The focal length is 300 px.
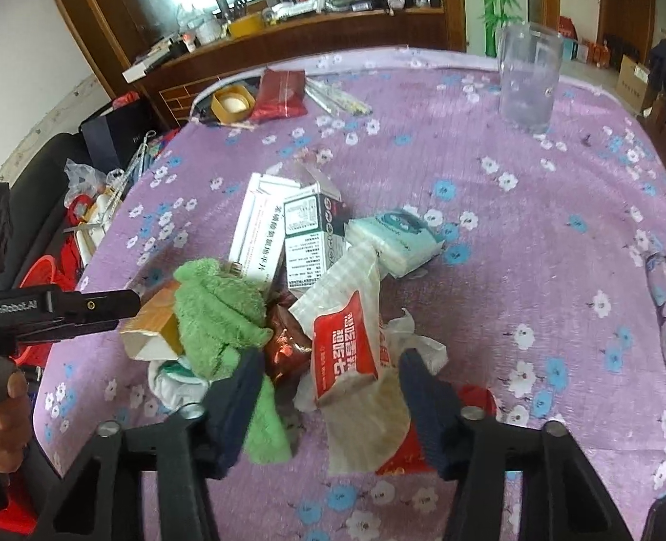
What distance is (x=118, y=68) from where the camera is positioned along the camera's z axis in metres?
0.926

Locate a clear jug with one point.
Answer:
(529,80)

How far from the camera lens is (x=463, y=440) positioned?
6.3 cm

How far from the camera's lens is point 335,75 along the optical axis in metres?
0.486

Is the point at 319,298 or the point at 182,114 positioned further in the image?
the point at 182,114

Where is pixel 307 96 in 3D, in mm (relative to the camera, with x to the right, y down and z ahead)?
(-44, -300, 455)

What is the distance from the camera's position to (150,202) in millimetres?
391

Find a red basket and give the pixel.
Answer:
(43,275)

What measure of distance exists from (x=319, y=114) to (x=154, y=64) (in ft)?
2.882

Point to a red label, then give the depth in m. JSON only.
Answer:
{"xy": [350, 348], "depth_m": 0.152}

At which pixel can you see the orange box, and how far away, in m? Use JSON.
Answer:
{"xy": [155, 329], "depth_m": 0.182}

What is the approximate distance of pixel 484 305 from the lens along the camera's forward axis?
21.5 cm

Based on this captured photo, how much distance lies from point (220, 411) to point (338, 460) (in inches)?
3.53

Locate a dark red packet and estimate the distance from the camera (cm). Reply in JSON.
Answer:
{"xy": [282, 94], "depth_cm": 42.9}

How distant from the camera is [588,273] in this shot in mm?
201

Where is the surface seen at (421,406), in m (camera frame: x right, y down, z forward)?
(0.026, 0.040, 0.079)

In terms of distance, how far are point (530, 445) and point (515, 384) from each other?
0.150m

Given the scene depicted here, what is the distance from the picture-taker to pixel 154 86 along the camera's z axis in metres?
0.884

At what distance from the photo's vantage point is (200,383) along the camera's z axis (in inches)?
7.90

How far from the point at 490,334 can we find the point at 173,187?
44.3cm

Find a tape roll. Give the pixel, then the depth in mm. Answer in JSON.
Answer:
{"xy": [233, 102], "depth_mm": 430}

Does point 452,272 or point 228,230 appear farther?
point 228,230

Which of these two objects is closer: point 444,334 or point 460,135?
point 444,334
